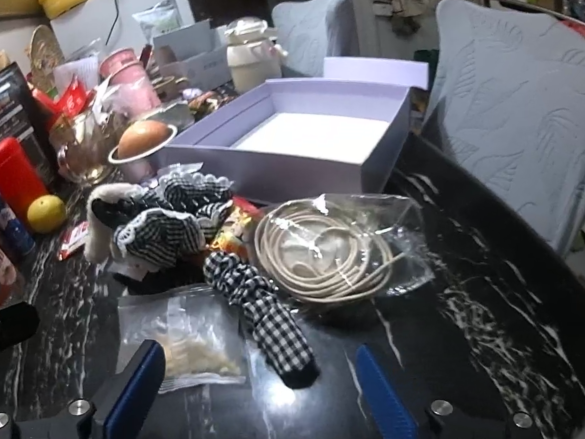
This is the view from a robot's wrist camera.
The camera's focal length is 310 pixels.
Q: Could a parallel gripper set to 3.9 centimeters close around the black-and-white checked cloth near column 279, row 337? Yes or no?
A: Yes.
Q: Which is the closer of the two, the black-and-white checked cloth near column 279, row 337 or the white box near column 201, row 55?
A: The black-and-white checked cloth.
